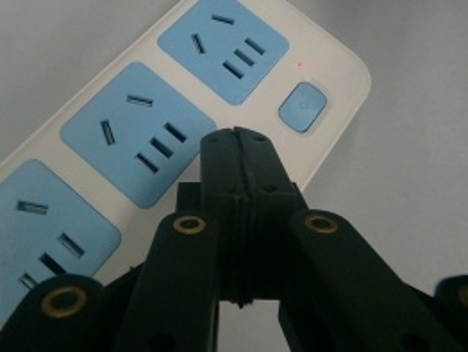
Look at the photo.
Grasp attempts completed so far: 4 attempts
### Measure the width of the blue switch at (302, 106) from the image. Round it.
Around 1cm.

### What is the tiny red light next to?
The tiny red light is next to the button on the power strip.

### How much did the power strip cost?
Can't tell from the photo

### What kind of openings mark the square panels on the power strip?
Narrow dark slots

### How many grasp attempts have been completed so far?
4 attempts

